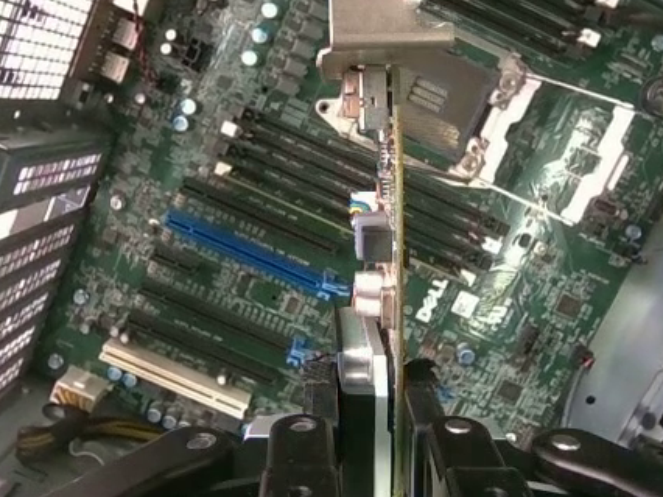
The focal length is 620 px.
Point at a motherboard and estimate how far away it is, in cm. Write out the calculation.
Location: (554, 125)
Endpoints: (93, 67), (612, 299)
Size in the image = sqrt((612 - 93)^2 + (299 - 67)^2) = 568 px
Real size ≈ 30.3 cm
Distance from the camera = focal length * real size / size in the image = 620 * 30.3 / 568 = 33.1 cm
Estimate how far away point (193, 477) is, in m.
0.095
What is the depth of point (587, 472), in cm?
9.5
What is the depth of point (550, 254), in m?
0.335
